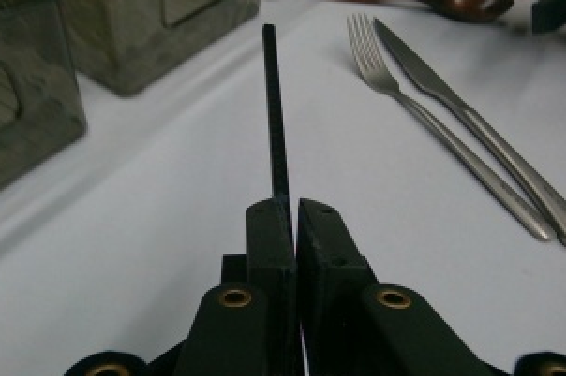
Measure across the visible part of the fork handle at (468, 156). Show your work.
Physical span ≈ 12.1 cm
Edges: (406, 95), (550, 238)
Span in the image = √((550 − 406)² + (238 − 95)²) = 203 px
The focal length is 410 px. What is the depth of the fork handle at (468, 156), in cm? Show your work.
Distance = focal length × physical span / span in the image = 410 × 12.1 / 203 = 24.4 cm
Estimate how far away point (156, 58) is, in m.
0.25
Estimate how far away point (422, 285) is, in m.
0.19
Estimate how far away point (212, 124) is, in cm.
24.4
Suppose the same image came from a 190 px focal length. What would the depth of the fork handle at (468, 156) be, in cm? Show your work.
Distance = focal length × physical span / span in the image = 190 × 12.1 / 203 = 11.3 cm
